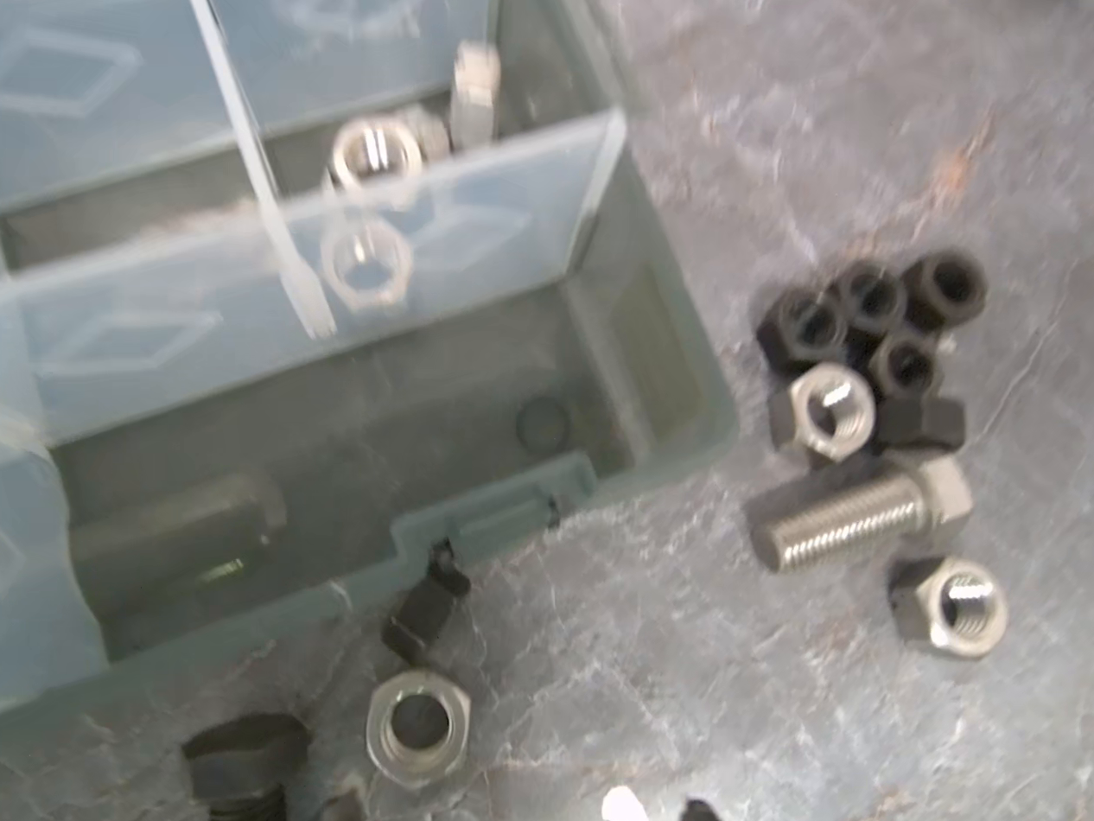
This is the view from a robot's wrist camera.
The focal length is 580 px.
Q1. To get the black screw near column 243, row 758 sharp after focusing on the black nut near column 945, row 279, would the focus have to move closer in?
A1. yes

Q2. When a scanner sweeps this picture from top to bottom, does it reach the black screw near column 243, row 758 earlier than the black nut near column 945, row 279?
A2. no

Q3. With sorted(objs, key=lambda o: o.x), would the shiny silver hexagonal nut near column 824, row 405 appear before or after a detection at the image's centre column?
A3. after

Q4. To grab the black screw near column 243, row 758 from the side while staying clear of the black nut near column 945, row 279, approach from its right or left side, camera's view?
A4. left

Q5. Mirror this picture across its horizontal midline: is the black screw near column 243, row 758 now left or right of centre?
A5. left

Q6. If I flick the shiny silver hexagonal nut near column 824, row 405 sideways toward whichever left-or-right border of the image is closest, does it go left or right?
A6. right

